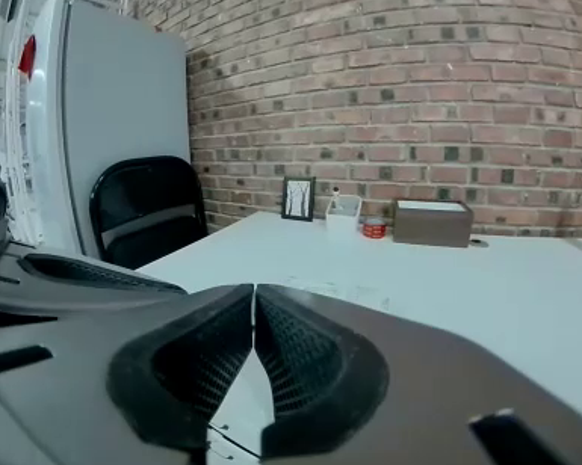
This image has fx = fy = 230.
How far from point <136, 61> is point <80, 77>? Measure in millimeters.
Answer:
approx 217 millimeters
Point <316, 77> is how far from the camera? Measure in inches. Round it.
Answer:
It's about 25 inches away.
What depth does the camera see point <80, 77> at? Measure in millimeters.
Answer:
Somewhere near 377 millimeters.
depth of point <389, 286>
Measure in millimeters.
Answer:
Its depth is about 439 millimeters.
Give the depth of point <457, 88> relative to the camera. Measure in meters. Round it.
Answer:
Approximately 0.49 meters.
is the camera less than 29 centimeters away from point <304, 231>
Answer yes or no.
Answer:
No
